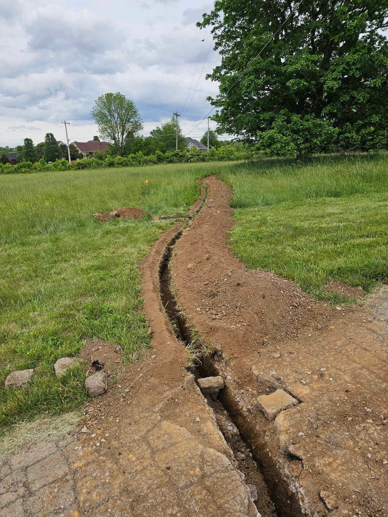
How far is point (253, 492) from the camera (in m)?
1.914
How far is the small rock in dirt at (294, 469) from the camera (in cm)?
191.8
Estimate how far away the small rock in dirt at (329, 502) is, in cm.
167.4
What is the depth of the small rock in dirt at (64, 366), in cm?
276.0
